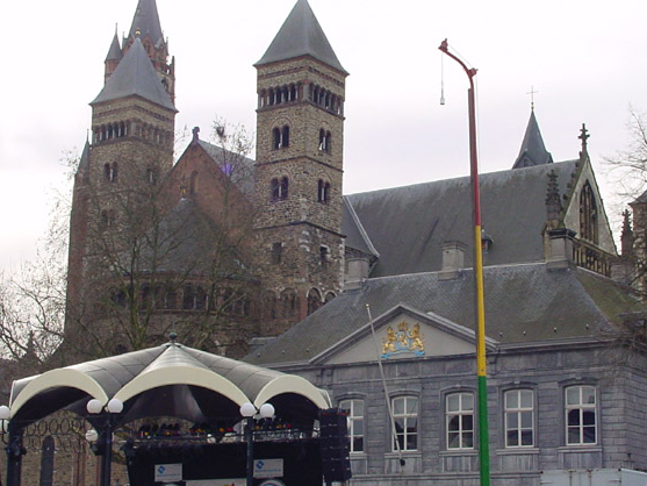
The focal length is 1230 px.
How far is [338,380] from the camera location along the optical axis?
145 ft

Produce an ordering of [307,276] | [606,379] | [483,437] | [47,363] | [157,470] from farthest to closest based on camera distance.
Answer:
1. [307,276]
2. [47,363]
3. [606,379]
4. [157,470]
5. [483,437]

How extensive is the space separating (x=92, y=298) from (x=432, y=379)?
44.1 feet

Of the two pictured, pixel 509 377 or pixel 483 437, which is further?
pixel 509 377

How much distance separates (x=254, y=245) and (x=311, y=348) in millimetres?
11352

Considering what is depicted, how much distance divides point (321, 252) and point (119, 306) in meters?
15.7

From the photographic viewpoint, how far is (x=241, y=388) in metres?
25.8

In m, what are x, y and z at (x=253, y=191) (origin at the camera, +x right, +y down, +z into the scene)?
(-3.64, -2.70, 64.32)

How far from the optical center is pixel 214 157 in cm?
6688

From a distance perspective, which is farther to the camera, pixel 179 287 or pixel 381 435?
pixel 179 287

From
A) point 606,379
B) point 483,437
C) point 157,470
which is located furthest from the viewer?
point 606,379

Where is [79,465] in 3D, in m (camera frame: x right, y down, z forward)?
(-12.62, 11.51, 64.13)

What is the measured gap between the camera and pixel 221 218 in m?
50.4

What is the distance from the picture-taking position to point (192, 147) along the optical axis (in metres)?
67.6

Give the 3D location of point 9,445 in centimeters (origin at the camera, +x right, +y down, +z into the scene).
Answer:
(-661, 427, 2612)

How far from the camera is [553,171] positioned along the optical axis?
6253 centimetres

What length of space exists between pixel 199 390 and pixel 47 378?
463 cm

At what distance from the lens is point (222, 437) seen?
27917 millimetres

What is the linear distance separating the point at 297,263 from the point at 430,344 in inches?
754

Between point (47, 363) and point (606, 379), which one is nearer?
point (606, 379)

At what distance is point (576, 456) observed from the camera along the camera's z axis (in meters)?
38.6

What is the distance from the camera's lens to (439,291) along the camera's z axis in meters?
46.0

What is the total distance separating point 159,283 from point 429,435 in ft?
48.1
